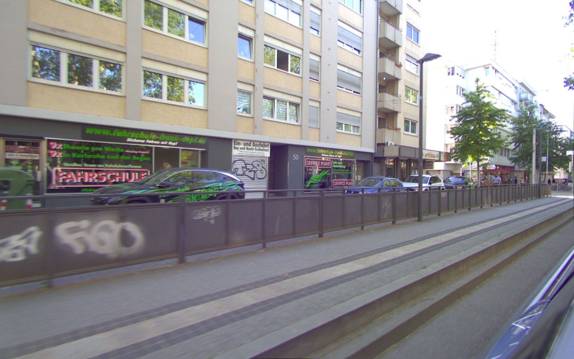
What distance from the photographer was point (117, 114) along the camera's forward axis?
1151cm

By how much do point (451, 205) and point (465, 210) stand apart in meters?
1.05

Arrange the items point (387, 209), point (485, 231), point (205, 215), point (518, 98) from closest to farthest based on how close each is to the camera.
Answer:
point (205, 215) < point (485, 231) < point (387, 209) < point (518, 98)

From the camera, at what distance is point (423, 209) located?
8475 millimetres

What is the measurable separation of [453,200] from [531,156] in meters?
43.7

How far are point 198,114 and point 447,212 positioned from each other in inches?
427

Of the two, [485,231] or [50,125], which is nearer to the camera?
[485,231]

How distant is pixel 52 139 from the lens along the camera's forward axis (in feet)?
35.2

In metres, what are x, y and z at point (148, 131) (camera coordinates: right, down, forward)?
(-5.58, -1.79, 12.28)

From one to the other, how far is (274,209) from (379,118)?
23656mm

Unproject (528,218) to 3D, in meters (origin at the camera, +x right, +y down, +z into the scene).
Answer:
(6.89, 1.15, 8.33)

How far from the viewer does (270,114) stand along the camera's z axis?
16765 millimetres

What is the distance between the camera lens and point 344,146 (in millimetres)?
20288

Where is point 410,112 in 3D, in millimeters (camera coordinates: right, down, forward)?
(11177, -5355, 26090)

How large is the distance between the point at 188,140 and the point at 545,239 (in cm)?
1268

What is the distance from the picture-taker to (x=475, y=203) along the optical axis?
11818 millimetres

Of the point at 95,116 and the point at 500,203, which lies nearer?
the point at 95,116

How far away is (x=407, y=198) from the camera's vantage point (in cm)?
820

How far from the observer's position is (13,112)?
9460mm

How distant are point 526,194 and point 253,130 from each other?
52.8 ft

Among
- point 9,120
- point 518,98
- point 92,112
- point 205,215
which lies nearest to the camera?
point 205,215

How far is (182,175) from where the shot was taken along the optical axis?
983 cm

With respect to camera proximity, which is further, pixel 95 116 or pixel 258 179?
pixel 258 179
